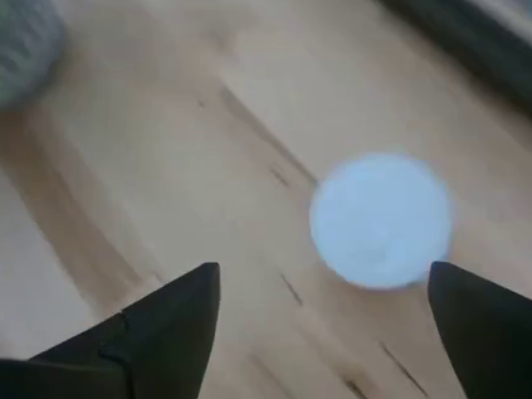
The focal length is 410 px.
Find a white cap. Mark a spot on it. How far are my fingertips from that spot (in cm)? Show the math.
Where the fingertips would meet: at (326, 277), depth ≈ 10.9 cm
White cap: at (381, 224), depth ≈ 13.3 cm
Ahead = object depth - fingertip depth = 13.3 - 10.9 = 2.4 cm
Right of the fingertips ≈ 2.1 cm
Down from the fingertips ≈ -1.3 cm
Straight-line distance = √(ahead² + right² + down²) = √(2.4² + 2.1² + (-1.3)²) = 3.4 cm
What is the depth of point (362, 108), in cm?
21.5
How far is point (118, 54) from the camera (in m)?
0.252
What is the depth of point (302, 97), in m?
0.223
